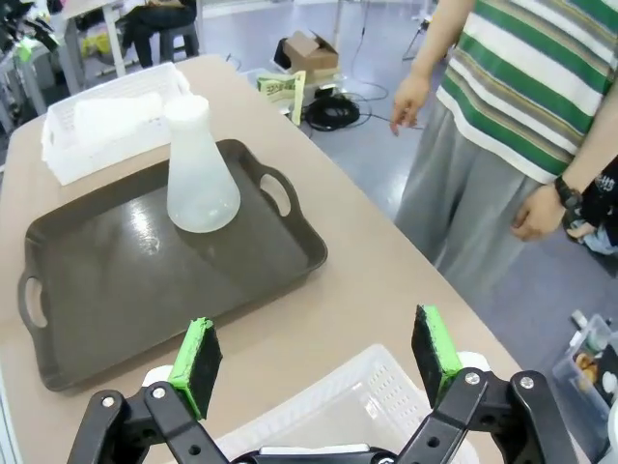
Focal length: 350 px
does the camera sit more than 8.1 in from the spot at pixel (x=101, y=376)
Yes or no?
=> yes
Which is closest to the camera between the spot at pixel (x=395, y=425) and the spot at pixel (x=368, y=89)?
=> spot at pixel (x=395, y=425)
What distance is the spot at pixel (x=43, y=48) from the camera at? Measure in inches. Number only.
=> 54.5
If I'm looking through this camera, how far away is the spot at pixel (x=255, y=299)? Measure in inches. Number only.
=> 15.3
how far is the spot at pixel (x=368, y=89) from the spot at pixel (x=43, y=48) in real life
Measure in inches. Number only.
=> 89.0
Looking at this photo, what's the depth of the spot at pixel (x=521, y=289)? Measure in inches. Number only.
=> 57.7
How far does the spot at pixel (x=351, y=227) lie from the point of view of this shot? Measure in inches. Number only.
=> 19.4
Give an estimate of the distance between the spot at pixel (x=101, y=376) and the spot at pixel (x=351, y=227). Measure in inches. Number only.
=> 15.0
